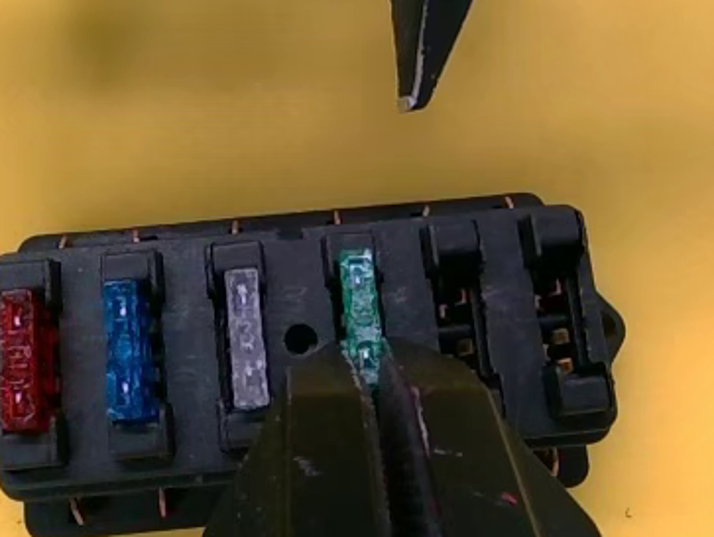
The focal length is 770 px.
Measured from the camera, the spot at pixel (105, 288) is 10.5 cm away.
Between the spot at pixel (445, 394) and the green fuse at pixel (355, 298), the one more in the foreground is the spot at pixel (445, 394).
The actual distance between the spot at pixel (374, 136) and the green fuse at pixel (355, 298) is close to 4.9 cm.
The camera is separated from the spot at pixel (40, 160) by 13.9 cm.
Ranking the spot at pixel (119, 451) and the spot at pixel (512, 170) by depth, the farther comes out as the spot at pixel (512, 170).
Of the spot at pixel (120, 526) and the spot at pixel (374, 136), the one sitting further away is the spot at pixel (374, 136).
